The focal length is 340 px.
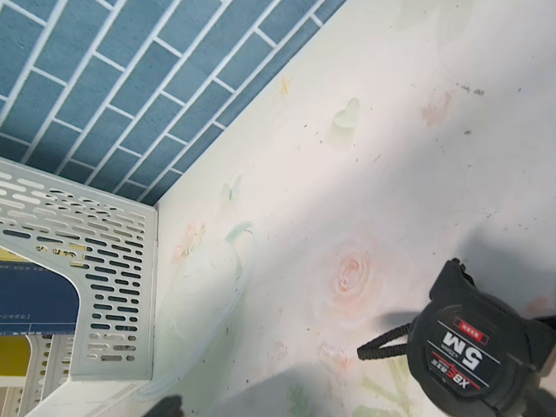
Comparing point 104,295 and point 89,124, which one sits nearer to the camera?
point 104,295

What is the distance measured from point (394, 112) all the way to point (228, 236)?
251mm

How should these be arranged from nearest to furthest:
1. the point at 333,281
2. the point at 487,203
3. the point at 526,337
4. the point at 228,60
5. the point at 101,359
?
the point at 526,337
the point at 487,203
the point at 333,281
the point at 101,359
the point at 228,60

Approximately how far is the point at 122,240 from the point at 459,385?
50.3 cm

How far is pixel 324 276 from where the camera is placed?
0.312 metres

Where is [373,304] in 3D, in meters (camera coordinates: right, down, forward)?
(0.077, 0.072, 0.265)

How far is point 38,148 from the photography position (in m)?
0.573

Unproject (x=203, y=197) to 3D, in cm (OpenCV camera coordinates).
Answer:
(-10.3, -1.4, 53.6)

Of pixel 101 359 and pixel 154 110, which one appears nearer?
pixel 101 359

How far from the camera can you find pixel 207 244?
0.484 m

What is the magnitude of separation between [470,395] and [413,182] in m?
0.156

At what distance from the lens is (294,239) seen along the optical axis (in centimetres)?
35.9

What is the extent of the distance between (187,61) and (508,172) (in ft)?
1.394

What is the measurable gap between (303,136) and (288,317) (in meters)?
0.188

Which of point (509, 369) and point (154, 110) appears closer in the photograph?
point (509, 369)

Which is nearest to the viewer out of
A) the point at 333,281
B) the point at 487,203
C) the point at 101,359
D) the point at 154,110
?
the point at 487,203

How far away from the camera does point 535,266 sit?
18.5 centimetres

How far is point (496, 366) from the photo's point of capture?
15.2 centimetres

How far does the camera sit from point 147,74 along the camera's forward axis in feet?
1.650

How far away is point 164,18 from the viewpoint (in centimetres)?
44.9

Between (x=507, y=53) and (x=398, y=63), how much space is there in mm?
104

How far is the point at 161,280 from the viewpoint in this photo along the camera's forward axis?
1.800ft

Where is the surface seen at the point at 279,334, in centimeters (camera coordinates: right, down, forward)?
(0.4, 11.3, 33.6)
